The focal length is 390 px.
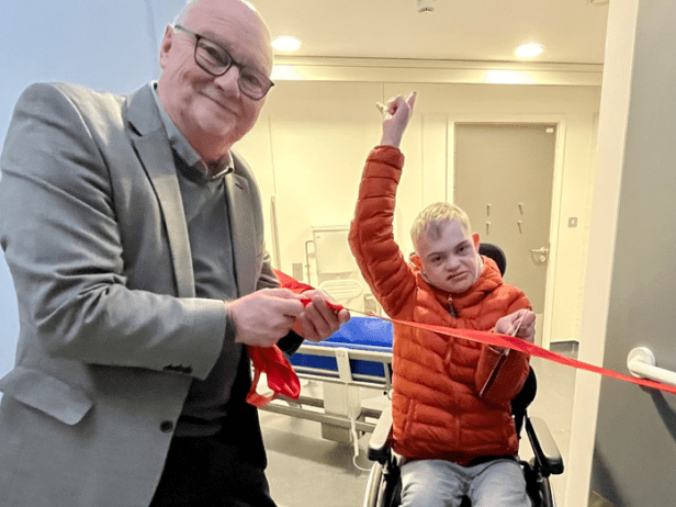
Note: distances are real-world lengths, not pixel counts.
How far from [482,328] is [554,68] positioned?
2.80 m

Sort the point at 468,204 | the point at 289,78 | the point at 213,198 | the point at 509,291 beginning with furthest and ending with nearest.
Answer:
the point at 468,204 → the point at 289,78 → the point at 509,291 → the point at 213,198

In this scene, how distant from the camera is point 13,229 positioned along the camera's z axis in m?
0.56

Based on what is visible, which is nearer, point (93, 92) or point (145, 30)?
point (93, 92)

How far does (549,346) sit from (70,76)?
3969mm

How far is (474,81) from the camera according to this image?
113 inches

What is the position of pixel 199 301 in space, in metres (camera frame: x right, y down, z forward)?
(-0.19, 0.07, 0.60)

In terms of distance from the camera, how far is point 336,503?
75.6 inches

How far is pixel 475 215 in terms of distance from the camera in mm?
3392

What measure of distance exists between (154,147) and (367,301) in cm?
289

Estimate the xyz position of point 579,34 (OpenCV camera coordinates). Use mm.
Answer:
(1483, -1338, 2195)

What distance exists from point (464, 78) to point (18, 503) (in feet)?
10.3

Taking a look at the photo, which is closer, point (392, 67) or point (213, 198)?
point (213, 198)

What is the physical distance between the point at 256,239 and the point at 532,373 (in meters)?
0.92

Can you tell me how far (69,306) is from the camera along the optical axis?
55cm

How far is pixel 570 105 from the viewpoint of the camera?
124 inches

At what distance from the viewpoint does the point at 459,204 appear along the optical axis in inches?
133

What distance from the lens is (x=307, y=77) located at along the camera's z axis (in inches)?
111

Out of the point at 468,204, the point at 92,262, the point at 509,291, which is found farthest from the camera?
the point at 468,204

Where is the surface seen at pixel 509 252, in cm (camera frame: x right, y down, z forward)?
(160, 0, 343)

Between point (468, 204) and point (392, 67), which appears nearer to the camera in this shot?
point (392, 67)

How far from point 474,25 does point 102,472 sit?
2447mm

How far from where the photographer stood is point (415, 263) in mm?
1149
